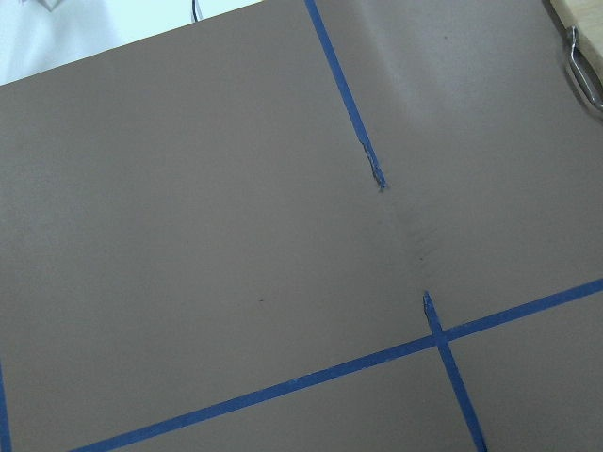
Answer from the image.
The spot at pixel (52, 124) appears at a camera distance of 480 mm.
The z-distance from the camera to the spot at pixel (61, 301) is 431 mm.
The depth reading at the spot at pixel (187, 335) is 413 mm.
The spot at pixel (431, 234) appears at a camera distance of 416 mm.
